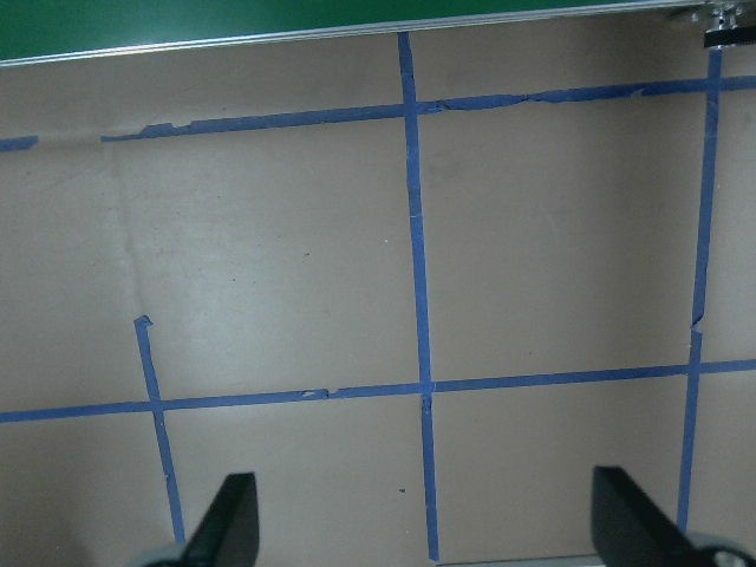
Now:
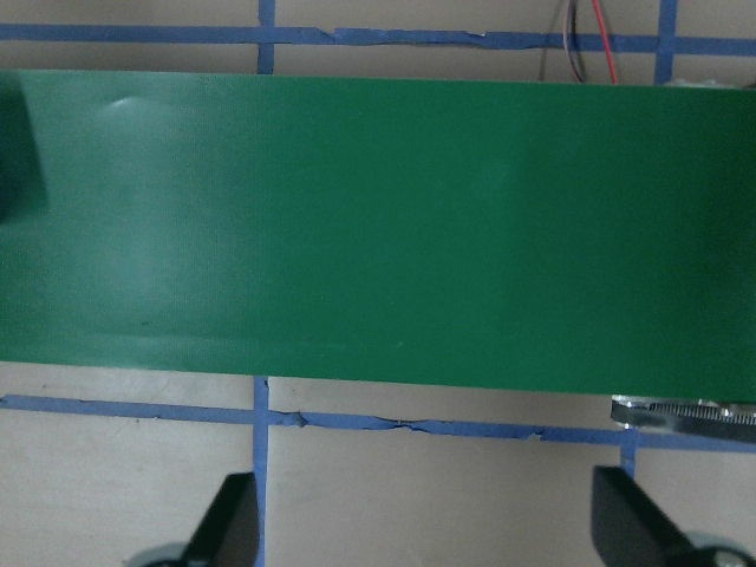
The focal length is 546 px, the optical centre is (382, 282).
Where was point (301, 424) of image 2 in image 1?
[444, 110]
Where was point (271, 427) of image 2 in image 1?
[419, 116]
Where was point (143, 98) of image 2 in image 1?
out of view
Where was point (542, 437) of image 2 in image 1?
[643, 92]
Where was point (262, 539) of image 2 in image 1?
[420, 216]
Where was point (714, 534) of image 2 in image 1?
out of view
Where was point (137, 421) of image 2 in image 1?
[307, 128]
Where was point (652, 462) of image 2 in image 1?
[735, 101]
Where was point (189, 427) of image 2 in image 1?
[351, 126]
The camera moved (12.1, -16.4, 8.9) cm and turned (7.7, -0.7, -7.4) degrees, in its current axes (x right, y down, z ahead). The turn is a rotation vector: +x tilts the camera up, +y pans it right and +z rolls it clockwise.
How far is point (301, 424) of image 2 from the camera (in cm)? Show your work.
Same point in image 1: (444, 110)
Lens distortion: small
With the camera's turn undone = (444, 110) rotated by (-7.7, 0.7, 7.4) degrees = (465, 197)
Shift in y = 197 - 424 = -227 px
Pixels from centre = 197 - 282 = -85 px
Depth = (focal length · move down - pixels from centre · move ahead) / shift = (546 · (-16.4) - (-85) · 8.9) / (-227) = (-8954.4 - (-756.5)) / (-227) = -8197.9 / (-227) = 36.1 cm
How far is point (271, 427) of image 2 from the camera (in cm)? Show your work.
Same point in image 1: (419, 116)
Lens distortion: small
With the camera's turn undone = (419, 116) rotated by (-7.7, 0.7, 7.4) degrees = (440, 199)
Shift in y = 199 - 427 = -228 px
Pixels from centre = 199 - 282 = -83 px
Depth = (focal length · move down - pixels from centre · move ahead) / shift = (546 · (-16.4) - (-83) · 8.9) / (-228) = (-8954.4 - (-738.7)) / (-228) = -8215.7 / (-228) = 36.0 cm
